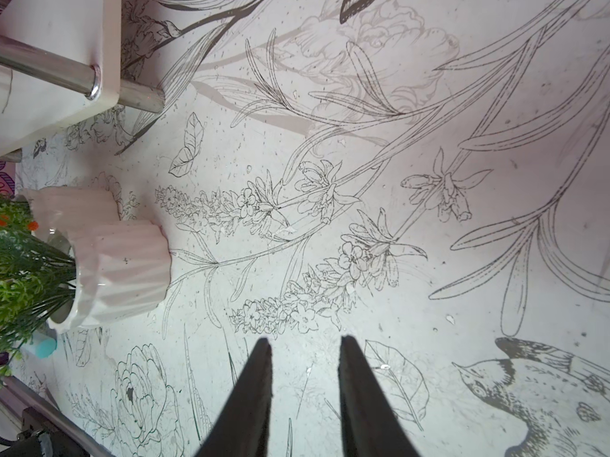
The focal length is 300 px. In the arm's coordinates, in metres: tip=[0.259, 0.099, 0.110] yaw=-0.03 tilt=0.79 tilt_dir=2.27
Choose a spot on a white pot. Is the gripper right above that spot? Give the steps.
White pot: pixel (122, 255)
Spot straight below the gripper: (399, 290)
Offset right in the image: about -0.233 m
Offset up in the image: about 0.005 m
Image right, in the arm's axes = (cos(yaw), sin(yaw)) = (cos(-0.03), sin(-0.03)) = (1.000, -0.030)
Image up, in the arm's axes = (-sin(yaw), cos(yaw)) = (0.030, 1.000)
Move = offset right * image right + offset up * image up = -0.233 * (1.000, -0.030) + 0.005 * (0.030, 1.000) = (-0.233, 0.012) m
Target = tip + move = (0.259, 0.099) + (-0.233, 0.012) = (0.026, 0.111) m
Length of the move = sqrt((-0.233)^2 + 0.012^2) = 0.233 m
Lined up (within 0.02 m)? 0.233 >= 0.02, so no
